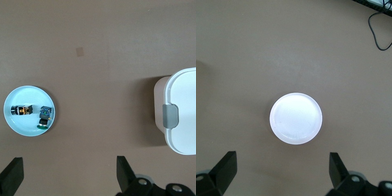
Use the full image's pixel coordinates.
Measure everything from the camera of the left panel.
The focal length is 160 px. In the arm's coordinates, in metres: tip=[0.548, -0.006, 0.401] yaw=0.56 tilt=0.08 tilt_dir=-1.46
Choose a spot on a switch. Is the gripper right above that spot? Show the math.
Switch: at (21, 109)
Going straight down, the gripper lands at: (82, 99)
Error right in the picture: about -0.206 m
Error up in the picture: about -0.030 m
Picture right, in the arm's axes = (cos(yaw), sin(yaw)) = (cos(0.56), sin(0.56)) = (0.847, 0.531)
Picture up, in the arm's axes = (-sin(yaw), cos(yaw)) = (-0.531, 0.847)
Move = error right * picture right + error up * picture up = -0.206 * (0.847, 0.531) + (-0.030) * (-0.531, 0.847) = (-0.159, -0.135) m
Target = tip + move = (0.548, -0.006) + (-0.159, -0.135) = (0.389, -0.141) m
Length of the move = sqrt((-0.159)^2 + (-0.135)^2) = 0.209 m
Lined up (within 0.02 m)? 0.209 >= 0.02, so no
